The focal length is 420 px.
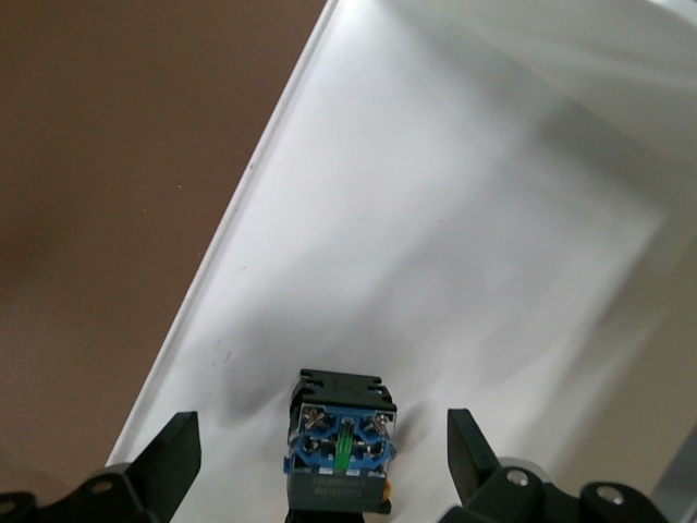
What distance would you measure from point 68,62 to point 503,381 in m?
0.371

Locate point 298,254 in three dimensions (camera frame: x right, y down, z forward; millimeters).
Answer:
(-19, -3, 157)

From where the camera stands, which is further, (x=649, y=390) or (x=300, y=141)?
(x=649, y=390)

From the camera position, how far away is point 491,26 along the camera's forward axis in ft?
0.474

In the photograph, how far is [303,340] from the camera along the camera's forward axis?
16.4 centimetres

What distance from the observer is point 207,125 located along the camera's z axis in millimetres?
336

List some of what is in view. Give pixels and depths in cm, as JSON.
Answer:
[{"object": "button", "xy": [342, 453], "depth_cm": 14.3}, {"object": "drawer floor", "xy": [436, 240], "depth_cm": 16.4}]

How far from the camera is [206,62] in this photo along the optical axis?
0.327 meters

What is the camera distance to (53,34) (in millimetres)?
312

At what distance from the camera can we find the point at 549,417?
0.182 meters

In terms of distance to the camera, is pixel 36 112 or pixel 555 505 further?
pixel 36 112

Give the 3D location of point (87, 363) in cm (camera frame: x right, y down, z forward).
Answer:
(-22.6, 8.6, 35.8)

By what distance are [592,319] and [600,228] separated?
38 mm

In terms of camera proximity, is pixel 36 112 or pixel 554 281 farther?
pixel 36 112

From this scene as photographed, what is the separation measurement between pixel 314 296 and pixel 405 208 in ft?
0.158

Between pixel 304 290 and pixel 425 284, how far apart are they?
0.155 ft

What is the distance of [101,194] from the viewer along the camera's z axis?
0.335m

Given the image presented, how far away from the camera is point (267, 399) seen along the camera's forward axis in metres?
0.167
